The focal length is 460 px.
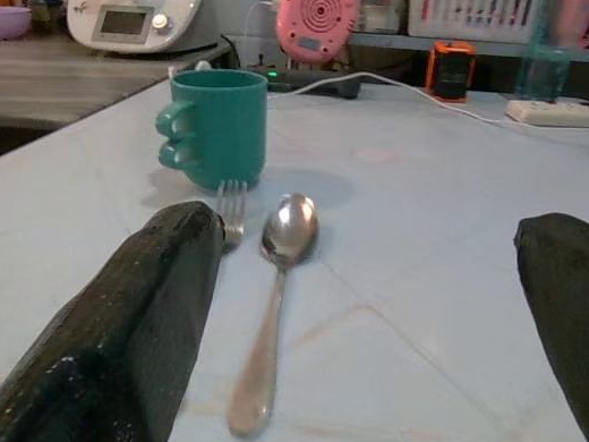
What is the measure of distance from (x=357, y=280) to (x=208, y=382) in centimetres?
11.6

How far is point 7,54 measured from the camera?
94.6 centimetres

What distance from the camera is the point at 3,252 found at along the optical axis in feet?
1.04

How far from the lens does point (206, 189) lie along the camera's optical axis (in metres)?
0.41

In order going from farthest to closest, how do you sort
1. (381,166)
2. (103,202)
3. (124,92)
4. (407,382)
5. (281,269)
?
1. (124,92)
2. (381,166)
3. (103,202)
4. (281,269)
5. (407,382)

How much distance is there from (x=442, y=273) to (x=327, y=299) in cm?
8.5

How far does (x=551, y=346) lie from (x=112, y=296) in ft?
0.26

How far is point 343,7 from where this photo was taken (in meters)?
0.75

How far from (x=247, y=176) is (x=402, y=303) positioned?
0.18 metres

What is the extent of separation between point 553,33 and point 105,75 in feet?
2.50

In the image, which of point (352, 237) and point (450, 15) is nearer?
point (352, 237)

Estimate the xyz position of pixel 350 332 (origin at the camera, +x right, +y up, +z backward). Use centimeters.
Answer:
(3.1, -6.2, -25.6)

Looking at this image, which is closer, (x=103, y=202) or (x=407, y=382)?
(x=407, y=382)

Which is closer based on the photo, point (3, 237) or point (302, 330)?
point (302, 330)

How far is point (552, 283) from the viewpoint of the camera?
85 millimetres

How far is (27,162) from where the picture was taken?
0.46 metres

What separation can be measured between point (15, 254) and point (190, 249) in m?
0.29

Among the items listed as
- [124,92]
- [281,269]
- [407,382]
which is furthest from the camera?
[124,92]

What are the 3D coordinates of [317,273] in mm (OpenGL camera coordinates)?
(15, -34, -302)

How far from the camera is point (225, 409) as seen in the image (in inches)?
8.29

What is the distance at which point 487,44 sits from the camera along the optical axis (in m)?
0.76

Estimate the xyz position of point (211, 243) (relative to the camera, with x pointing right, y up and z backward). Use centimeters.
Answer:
(-1.7, -0.4, -9.7)

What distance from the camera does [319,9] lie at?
0.74m
